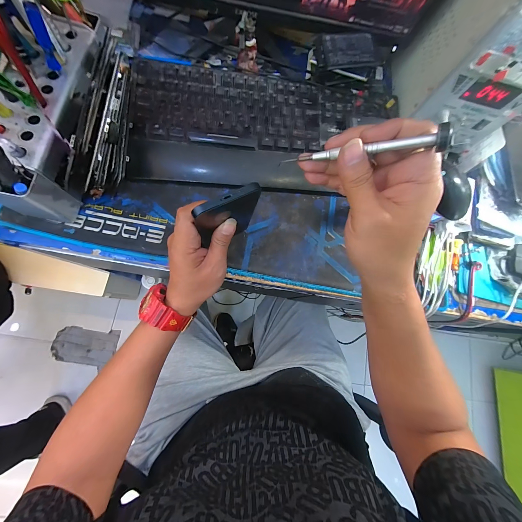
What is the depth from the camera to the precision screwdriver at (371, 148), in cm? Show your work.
Opposite edges: (281, 161), (449, 123)
Real size across the line of sight ≈ 13.4 cm
Apparent size = sqrt((449 - 281)^2 + (161 - 123)^2) = 172 px
Focal length ≈ 230 px
Distance = focal length * real size / apparent size = 230 * 13.4 / 172 = 17.9 cm
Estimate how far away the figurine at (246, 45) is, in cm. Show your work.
Opposite edges: (245, 10), (247, 71)
Real size across the line of sight ≈ 9.7 cm
Apparent size = sqrt((247 - 245)^2 + (71 - 10)^2) = 61 px
Distance = focal length * real size / apparent size = 230 * 9.7 / 61 = 36.6 cm
